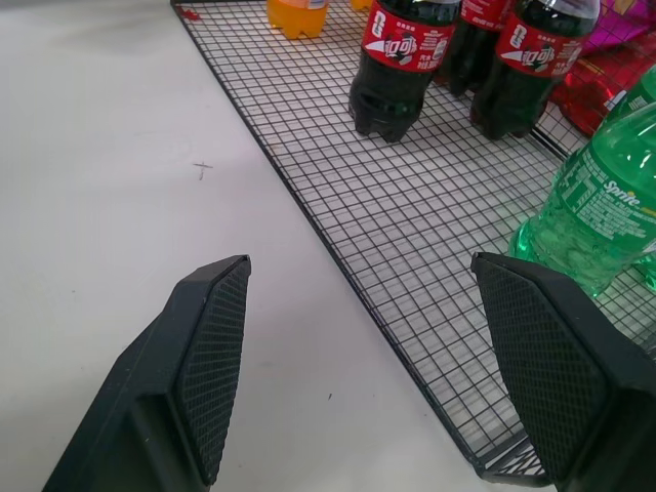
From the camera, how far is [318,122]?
0.347 meters

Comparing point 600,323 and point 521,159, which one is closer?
point 600,323

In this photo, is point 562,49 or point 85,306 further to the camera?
point 562,49

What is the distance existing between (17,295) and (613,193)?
0.299m

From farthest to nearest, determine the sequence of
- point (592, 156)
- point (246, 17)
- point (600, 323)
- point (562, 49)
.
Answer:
point (246, 17), point (562, 49), point (592, 156), point (600, 323)

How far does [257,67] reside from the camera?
14.93 inches

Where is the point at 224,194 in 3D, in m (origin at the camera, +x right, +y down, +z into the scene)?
(-0.067, -0.035, 0.274)

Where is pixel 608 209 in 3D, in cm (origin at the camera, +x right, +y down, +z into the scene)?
(13.9, -1.8, 19.6)

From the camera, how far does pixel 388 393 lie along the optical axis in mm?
212

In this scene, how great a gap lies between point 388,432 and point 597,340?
0.158 meters

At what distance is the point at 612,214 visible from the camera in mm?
196

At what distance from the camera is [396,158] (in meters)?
0.338

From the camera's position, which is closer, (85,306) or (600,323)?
(600,323)

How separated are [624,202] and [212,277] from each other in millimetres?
198

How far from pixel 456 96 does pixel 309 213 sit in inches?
9.22

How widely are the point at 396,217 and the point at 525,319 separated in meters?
0.219

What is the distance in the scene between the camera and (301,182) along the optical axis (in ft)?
0.971

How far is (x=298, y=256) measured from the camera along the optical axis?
0.834ft

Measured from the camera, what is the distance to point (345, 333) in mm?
228

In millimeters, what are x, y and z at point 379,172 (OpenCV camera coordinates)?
(44, -59, 322)

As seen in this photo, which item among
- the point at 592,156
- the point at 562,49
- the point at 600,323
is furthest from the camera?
the point at 562,49

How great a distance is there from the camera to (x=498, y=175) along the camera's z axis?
34.7cm

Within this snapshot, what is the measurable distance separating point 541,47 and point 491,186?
0.107m
